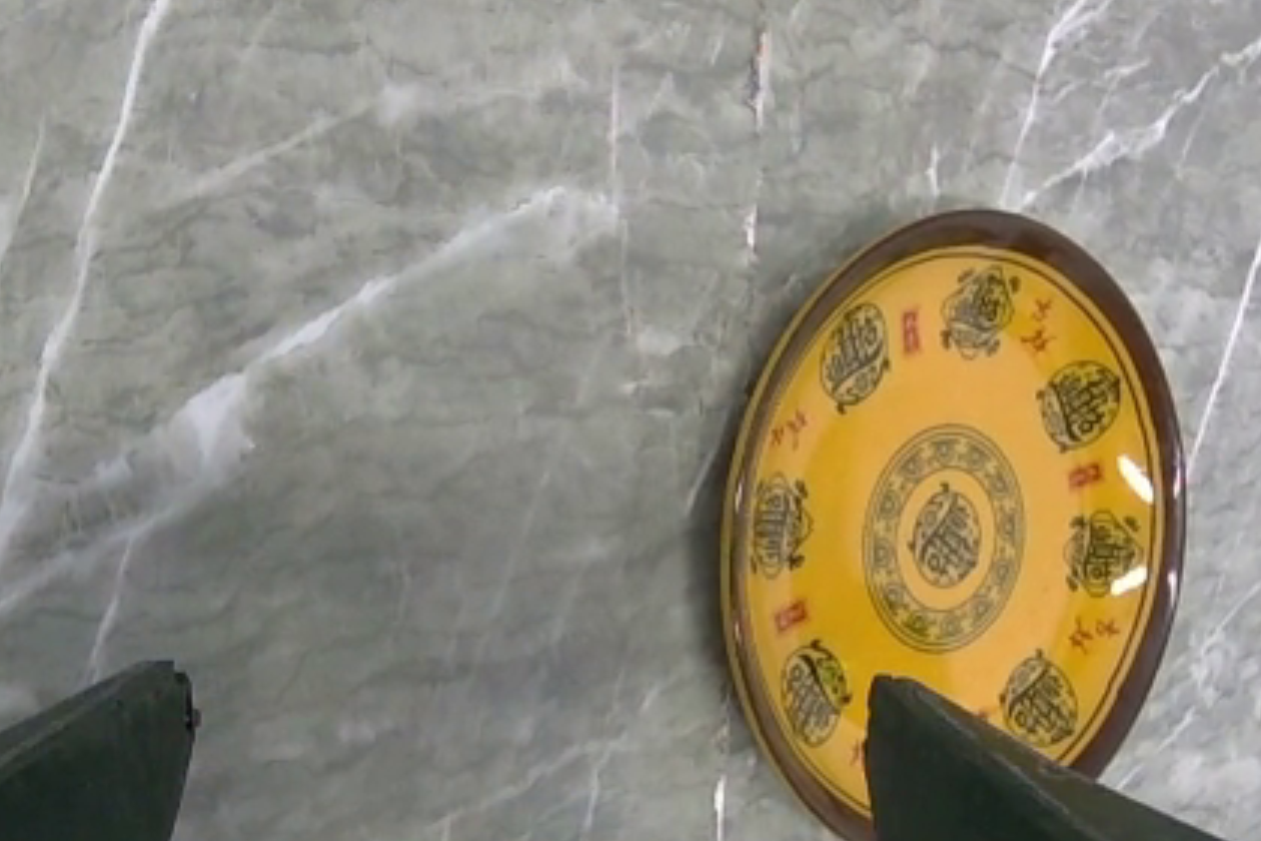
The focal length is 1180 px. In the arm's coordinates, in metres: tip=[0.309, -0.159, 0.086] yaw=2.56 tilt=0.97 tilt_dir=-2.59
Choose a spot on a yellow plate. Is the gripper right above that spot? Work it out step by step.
Yellow plate: pixel (953, 512)
Spot straight below the gripper: (327, 638)
Gap right in the picture ~ 0.154 m
Gap up in the picture ~ 0.025 m
Picture right, in the arm's axes = (cos(yaw), sin(yaw)) = (cos(2.56), sin(2.56)) = (-0.836, 0.549)
Picture up, in the arm's axes = (-sin(yaw), cos(yaw)) = (-0.549, -0.836)
Move = gap right * picture right + gap up * picture up = 0.154 * (-0.836, 0.549) + 0.025 * (-0.549, -0.836) = (-0.142, 0.064) m
New position = tip + move = (0.309, -0.159) + (-0.142, 0.064) = (0.167, -0.095) m
Length of the move = sqrt((-0.142)**2 + 0.064**2) = 0.156 m
Lined up (within 0.02 m)? 0.156 >= 0.02, so no
